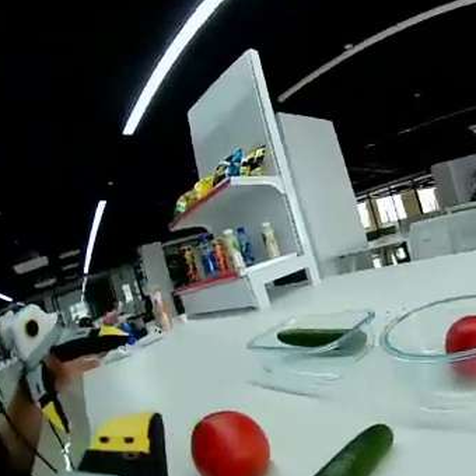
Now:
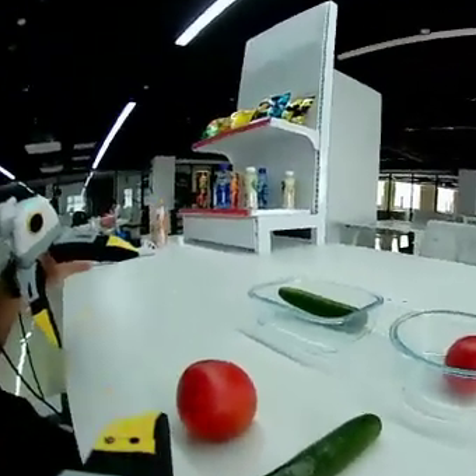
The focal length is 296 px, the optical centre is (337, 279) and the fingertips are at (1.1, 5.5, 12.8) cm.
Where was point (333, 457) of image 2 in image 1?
[346, 474]
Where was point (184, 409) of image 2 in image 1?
[199, 462]
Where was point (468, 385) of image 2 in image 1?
[474, 367]
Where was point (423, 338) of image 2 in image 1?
[415, 336]
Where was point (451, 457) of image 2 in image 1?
[471, 443]
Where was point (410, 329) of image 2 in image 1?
[401, 332]
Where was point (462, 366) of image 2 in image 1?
[460, 349]
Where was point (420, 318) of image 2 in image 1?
[409, 318]
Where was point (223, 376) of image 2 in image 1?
[232, 426]
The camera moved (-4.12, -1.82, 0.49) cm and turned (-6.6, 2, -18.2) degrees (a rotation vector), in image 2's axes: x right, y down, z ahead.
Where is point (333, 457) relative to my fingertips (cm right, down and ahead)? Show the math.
Match in image 1: (346, 474)
Lens distortion: too large to triangulate
Depth by eye: about 18.8 cm
Right of the camera: about -0.3 cm
Down from the camera: about 13.0 cm
From the fingertips = (right, down, depth) - fingertips = (-0.3, 13.0, 18.8) - (1.1, 5.5, 12.8) = (-1.4, 7.5, 6.0) cm
Between the fingers? no
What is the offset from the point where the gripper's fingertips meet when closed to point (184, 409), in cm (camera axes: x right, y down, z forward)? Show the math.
Match in image 1: (199, 462)
Lens distortion: too large to triangulate
Depth by eye: about 20.3 cm
Right of the camera: about -12.7 cm
Down from the camera: about 10.7 cm
From the fingertips = (right, down, depth) - fingertips = (-12.7, 10.7, 20.3) - (1.1, 5.5, 12.8) = (-13.8, 5.2, 7.5) cm
Between the fingers? no
